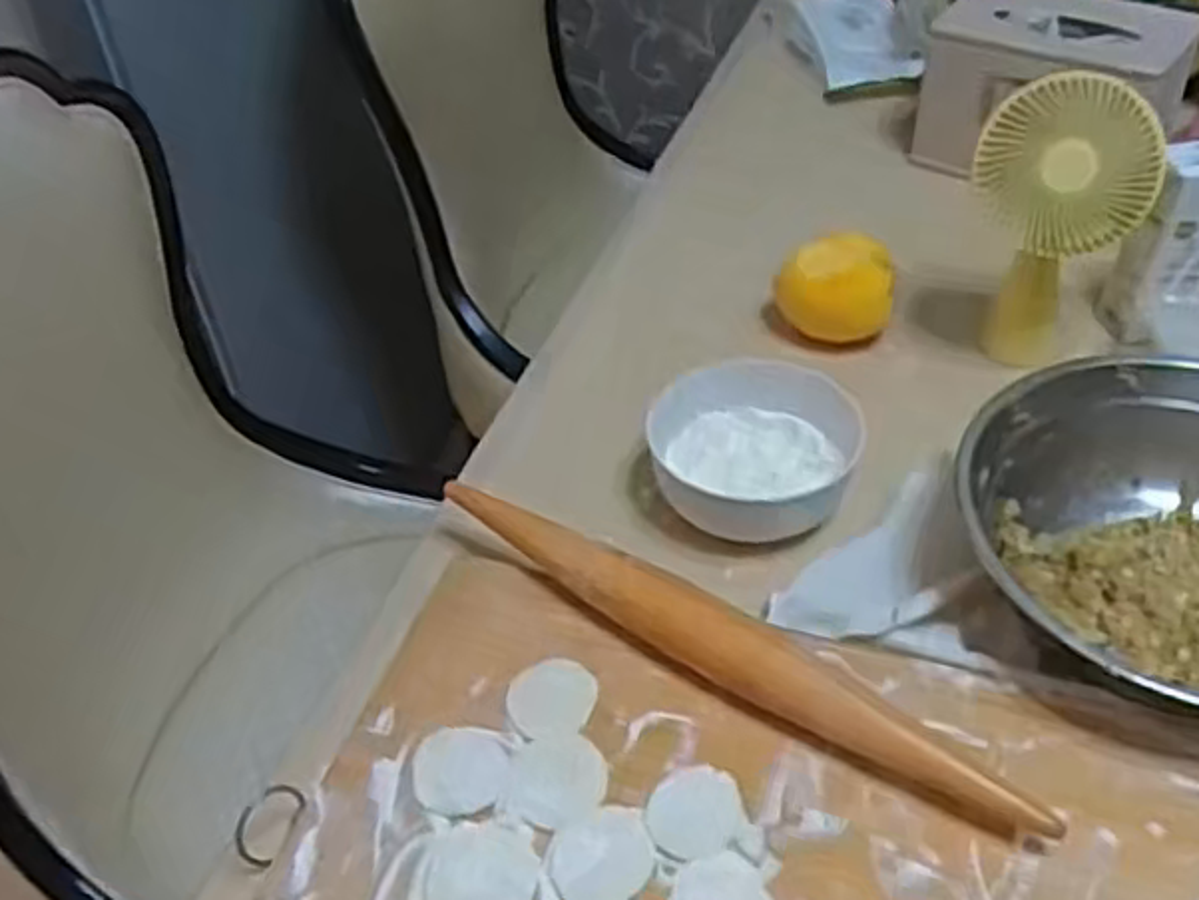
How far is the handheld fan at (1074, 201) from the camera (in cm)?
62.1
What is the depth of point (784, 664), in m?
0.482
